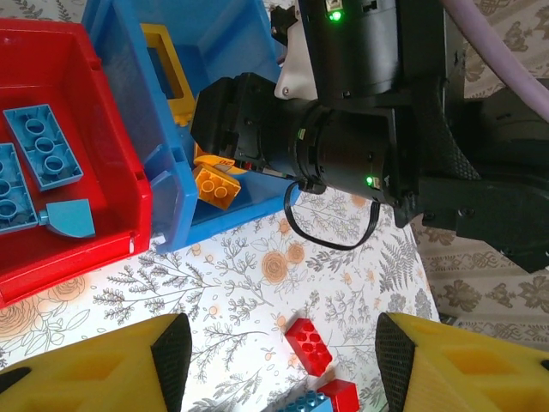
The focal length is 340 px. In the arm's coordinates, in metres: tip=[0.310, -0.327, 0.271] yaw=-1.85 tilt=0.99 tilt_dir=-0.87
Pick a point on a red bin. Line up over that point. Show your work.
Red bin: at (103, 112)
Where the gripper would land: (89, 322)
Offset right in the picture ≈ -0.028 m (as if seen from straight overhead; perspective puts the point's pixel right of the landing spot)
Offset up in the picture ≈ 0.151 m
Picture right, in the arm's axes = (cos(yaw), sin(yaw)) = (cos(-1.85), sin(-1.85)) = (-0.276, -0.961)
Picture up, in the arm's axes = (-sin(yaw), cos(yaw)) = (0.961, -0.276)
Move = offset right × picture right + offset up × picture up = -0.028 × (-0.276, -0.961) + 0.151 × (0.961, -0.276) = (0.153, -0.015) m
Target = tip + move = (0.310, -0.327) + (0.153, -0.015) = (0.463, -0.342) m
Length of the move = √(0.153² + (-0.015)²) = 0.154 m
Lined up to begin with (within 0.02 m)? 0.154 ≥ 0.02, so no
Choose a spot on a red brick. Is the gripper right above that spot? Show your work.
Red brick: at (309, 343)
Where the gripper would land: (89, 322)
Offset right in the picture ≈ 0.235 m
Offset up in the picture ≈ -0.029 m
Picture right, in the arm's axes = (cos(yaw), sin(yaw)) = (cos(-1.85), sin(-1.85)) = (-0.276, -0.961)
Picture up, in the arm's axes = (-sin(yaw), cos(yaw)) = (0.961, -0.276)
Move = offset right × picture right + offset up × picture up = 0.235 × (-0.276, -0.961) + (-0.029) × (0.961, -0.276) = (-0.093, -0.218) m
Target = tip + move = (0.310, -0.327) + (-0.093, -0.218) = (0.217, -0.545) m
Length of the move = √((-0.093)² + (-0.218)²) = 0.237 m
Lined up (within 0.02 m)? 0.237 ≥ 0.02, so no
